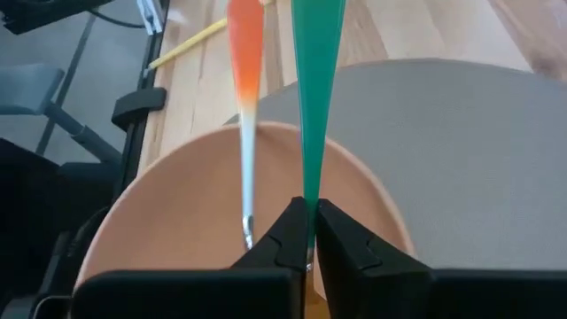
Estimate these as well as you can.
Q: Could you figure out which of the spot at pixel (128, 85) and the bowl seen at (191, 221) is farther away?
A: Probably the spot at pixel (128, 85).
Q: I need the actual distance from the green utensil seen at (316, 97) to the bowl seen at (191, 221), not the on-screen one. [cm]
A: That's roughly 11.3 cm.
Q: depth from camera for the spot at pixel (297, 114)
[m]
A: Roughly 0.234 m from the viewpoint.
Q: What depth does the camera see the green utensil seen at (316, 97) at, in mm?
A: Close to 81 mm.
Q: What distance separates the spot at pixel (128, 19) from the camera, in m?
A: Roughly 0.408 m.
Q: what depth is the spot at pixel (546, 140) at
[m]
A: About 0.173 m from the camera.
